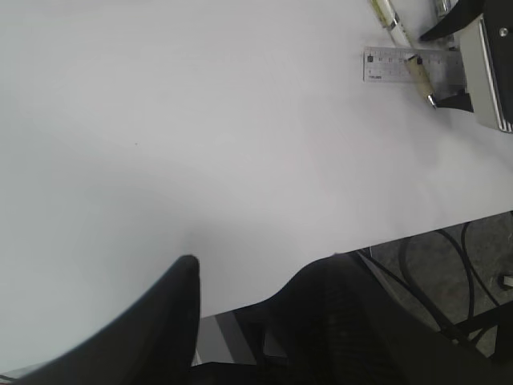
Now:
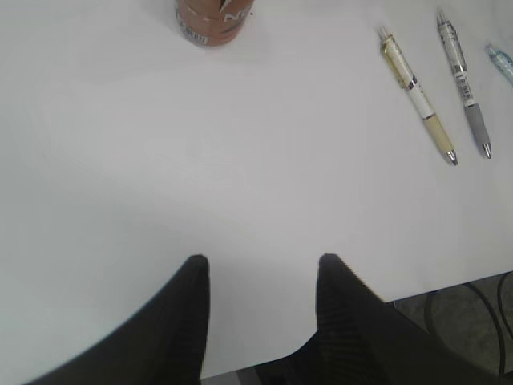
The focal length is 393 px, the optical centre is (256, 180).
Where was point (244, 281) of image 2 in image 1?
[218, 230]
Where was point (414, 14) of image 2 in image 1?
out of view
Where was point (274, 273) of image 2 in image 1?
[249, 222]
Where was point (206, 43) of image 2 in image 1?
out of view
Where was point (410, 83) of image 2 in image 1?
[392, 22]
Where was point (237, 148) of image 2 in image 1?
[208, 91]
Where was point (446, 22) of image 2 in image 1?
out of view
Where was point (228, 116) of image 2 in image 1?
[197, 56]
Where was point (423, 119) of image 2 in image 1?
[404, 61]
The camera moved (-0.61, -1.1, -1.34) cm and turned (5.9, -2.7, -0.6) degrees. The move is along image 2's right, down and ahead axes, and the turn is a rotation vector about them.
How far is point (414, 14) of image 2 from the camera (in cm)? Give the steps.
Same point in image 1: out of view, so can't triangulate
Depth ≈ 36.0 cm
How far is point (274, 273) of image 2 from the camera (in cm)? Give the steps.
Same point in image 1: (249, 222)
Lens distortion: small
Without the rotation = (249, 222) rotated by (-5.9, 2.7, 0.6) degrees = (267, 264)
Parallax in y = 264 − 273 = -9 px, too small to triangulate
Depth ≈ 32.7 cm
